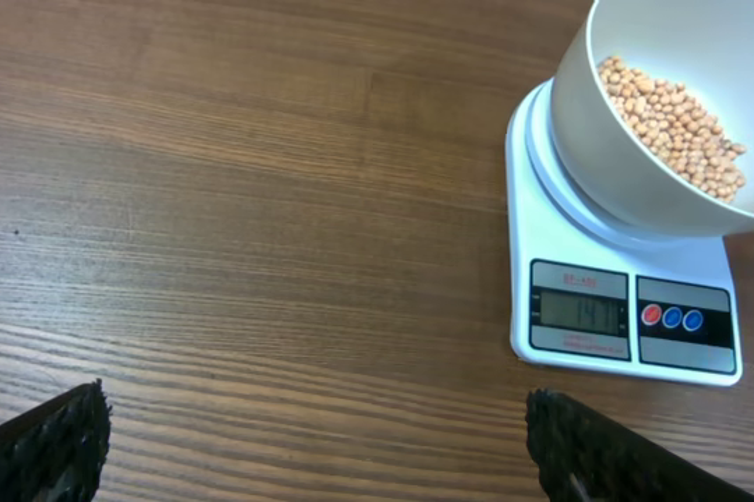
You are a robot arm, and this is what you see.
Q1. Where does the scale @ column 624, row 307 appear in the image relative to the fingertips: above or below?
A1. above

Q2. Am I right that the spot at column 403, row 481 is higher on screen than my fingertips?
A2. no

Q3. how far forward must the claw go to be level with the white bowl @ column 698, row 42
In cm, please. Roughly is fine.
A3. about 26cm

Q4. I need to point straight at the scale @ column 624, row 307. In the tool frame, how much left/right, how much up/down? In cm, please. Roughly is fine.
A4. 18cm to the right; 8cm down

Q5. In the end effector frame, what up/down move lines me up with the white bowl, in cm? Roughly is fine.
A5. 7cm up

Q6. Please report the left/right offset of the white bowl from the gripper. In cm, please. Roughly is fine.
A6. 25cm to the right

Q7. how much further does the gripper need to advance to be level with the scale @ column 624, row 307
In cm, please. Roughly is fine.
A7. about 17cm

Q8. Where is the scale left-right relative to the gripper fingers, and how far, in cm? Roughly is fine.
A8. 18cm to the right

